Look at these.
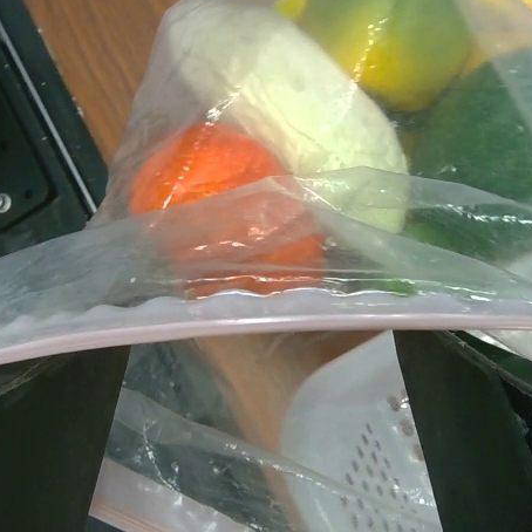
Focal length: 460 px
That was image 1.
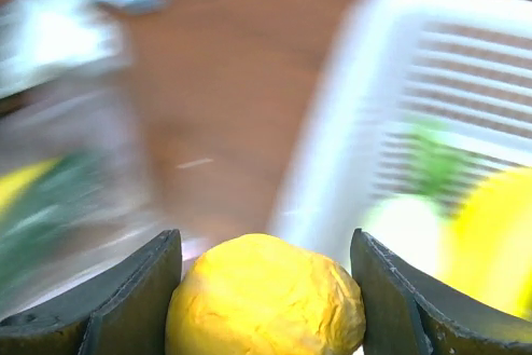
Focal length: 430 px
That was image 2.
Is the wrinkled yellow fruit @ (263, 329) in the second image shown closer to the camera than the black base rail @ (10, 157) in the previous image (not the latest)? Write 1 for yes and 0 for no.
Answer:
1
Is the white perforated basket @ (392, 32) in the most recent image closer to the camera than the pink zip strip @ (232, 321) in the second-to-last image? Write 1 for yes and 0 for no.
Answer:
0
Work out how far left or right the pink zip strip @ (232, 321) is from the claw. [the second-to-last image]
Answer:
left by 0.006 m
